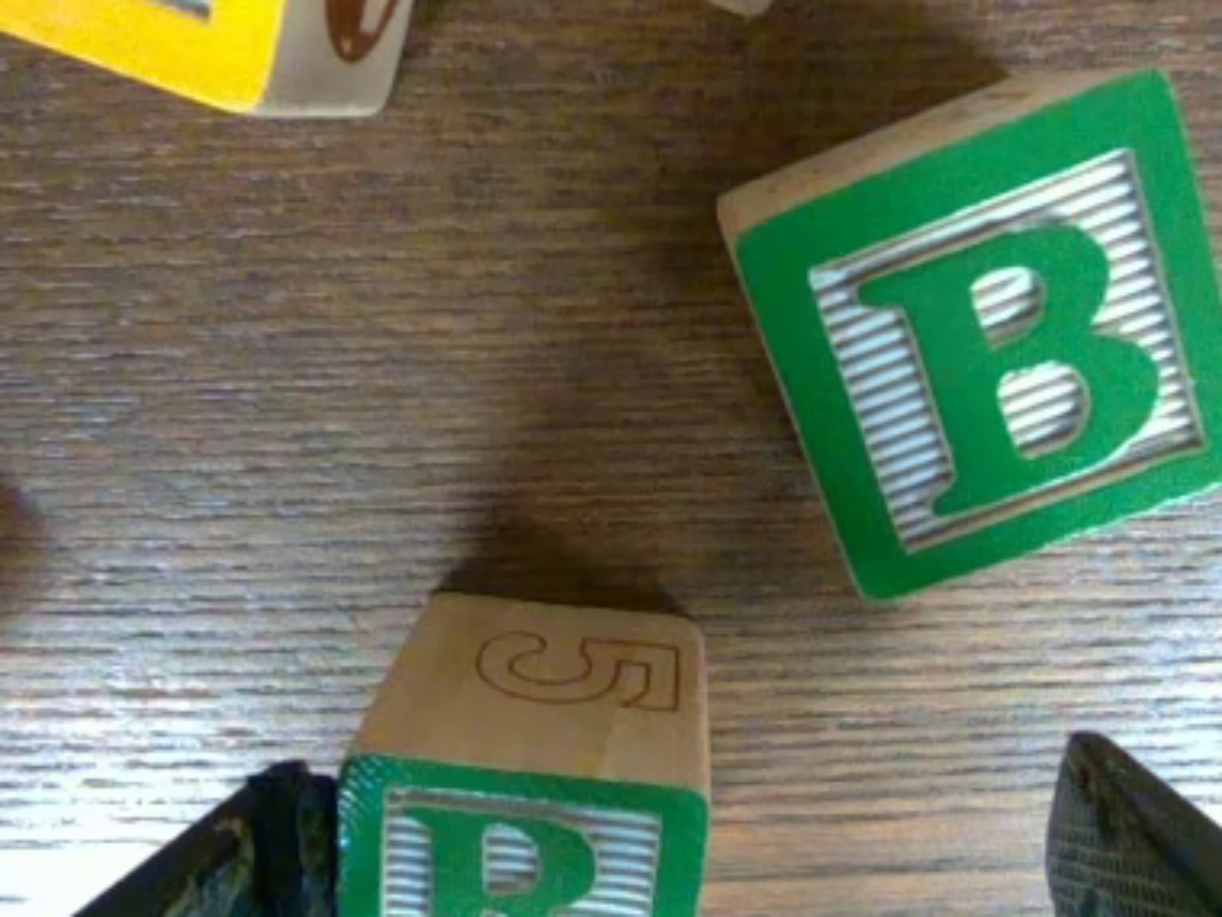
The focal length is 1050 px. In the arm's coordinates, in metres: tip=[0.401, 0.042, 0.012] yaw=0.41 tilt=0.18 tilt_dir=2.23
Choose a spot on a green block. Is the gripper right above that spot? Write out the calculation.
Green block: pixel (519, 876)
Going straight down, the gripper lands at: (649, 816)
Error right in the image ≈ -0.010 m
Error up in the image ≈ 0.001 m
Image right, in the arm's axes = (cos(yaw), sin(yaw)) = (cos(0.41), sin(0.41)) = (0.917, 0.399)
Image up, in the arm's axes = (-sin(yaw), cos(yaw)) = (-0.399, 0.917)
Move = error right × image right + error up × image up = -0.010 × (0.917, 0.399) + 0.001 × (-0.399, 0.917) = (-0.010, -0.003) m
New position = tip + move = (0.401, 0.042) + (-0.010, -0.003) = (0.391, 0.039) m
Distance to move = √((-0.010)² + (-0.003)²) = 0.010 m
Lined up (within 0.02 m)? 0.010 < 0.02, so yes
